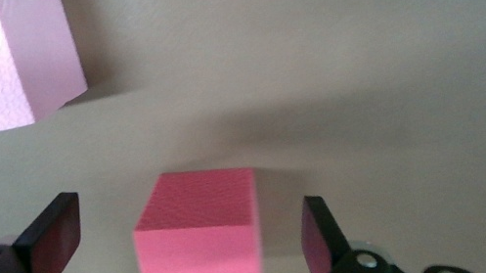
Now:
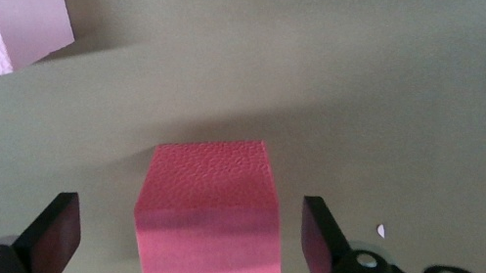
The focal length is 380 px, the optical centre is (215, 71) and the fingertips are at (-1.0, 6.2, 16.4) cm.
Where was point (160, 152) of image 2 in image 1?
[161, 180]
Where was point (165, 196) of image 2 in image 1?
[161, 218]
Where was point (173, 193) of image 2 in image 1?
[168, 216]
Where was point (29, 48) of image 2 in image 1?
[49, 101]
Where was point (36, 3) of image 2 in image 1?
[54, 64]
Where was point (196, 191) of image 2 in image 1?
[185, 214]
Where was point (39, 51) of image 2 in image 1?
[57, 102]
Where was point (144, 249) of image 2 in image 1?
[142, 262]
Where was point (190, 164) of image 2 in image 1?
[184, 191]
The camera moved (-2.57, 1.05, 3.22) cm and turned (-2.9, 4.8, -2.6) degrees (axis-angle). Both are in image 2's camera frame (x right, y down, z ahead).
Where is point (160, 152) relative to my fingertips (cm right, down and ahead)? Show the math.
Match in image 1: (161, 180)
Lens distortion: small
With the camera's turn undone = (161, 180) rotated by (2.9, -4.8, 2.6) degrees = (124, 158)
Shift in x = 124 − 160 = -36 px
Pixels from centre = 124 − 215 = -91 px
Depth = (focal length × move right − pixels from centre × move ahead) ÷ shift = (380 × (-2.57) − (-91) × 3.22) ÷ (-36) = (-976.6 − (-293.02)) ÷ (-36) = -683.58 ÷ (-36) = 19.0 cm
Right of the camera = (x − centre x) × depth ÷ focal length = (160 − 215) × 19.0 ÷ 380 = -2.8 cm
Down from the camera = (y − centre y) × depth ÷ focal length = (152 − 71) × 19.0 ÷ 380 = 4.0 cm
From the fingertips = (right, down, depth) − fingertips = (-2.8, 4.0, 19.0) − (-1.0, 6.2, 16.4) = (-1.8, -2.2, 2.6) cm
Between the fingers? no
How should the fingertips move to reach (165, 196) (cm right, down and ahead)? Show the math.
Match in image 1: (161, 218)
Lens distortion: small
With the camera's turn undone = (161, 218) rotated by (2.9, -4.8, 2.6) degrees = (123, 195)
Shift in x = 123 − 165 = -42 px
Pixels from centre = 123 − 215 = -92 px
Depth = (focal length × move right − pixels from centre × move ahead) ÷ shift = (380 × (-2.57) − (-92) × 3.22) ÷ (-42) = (-976.6 − (-296.24)) ÷ (-42) = -680.36 ÷ (-42) = 16.2 cm
Right of the camera = (x − centre x) × depth ÷ focal length = (165 − 215) × 16.2 ÷ 380 = -2.1 cm
Down from the camera = (y − centre y) × depth ÷ focal length = (196 − 71) × 16.2 ÷ 380 = 5.3 cm
From the fingertips = (right, down, depth) − fingertips = (-2.1, 5.3, 16.2) − (-1.0, 6.2, 16.4) = (-1.1, -0.9, -0.2) cm
Between the fingers? yes
